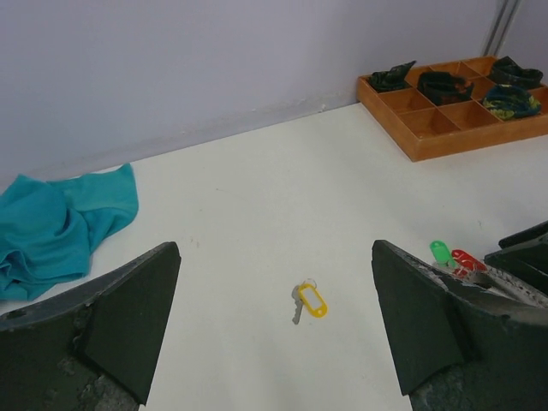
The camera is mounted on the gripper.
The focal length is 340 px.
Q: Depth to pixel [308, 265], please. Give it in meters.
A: Depth: 0.458 m.
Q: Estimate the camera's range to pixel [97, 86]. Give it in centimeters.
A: Estimated at 55.2 cm.
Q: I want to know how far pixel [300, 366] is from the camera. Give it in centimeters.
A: 36.7 cm or so.
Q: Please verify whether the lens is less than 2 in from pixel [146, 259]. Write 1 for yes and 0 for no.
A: 0
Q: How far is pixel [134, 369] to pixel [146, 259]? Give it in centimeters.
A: About 3.5 cm, straight-line.
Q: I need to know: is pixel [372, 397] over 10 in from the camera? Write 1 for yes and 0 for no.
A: 1
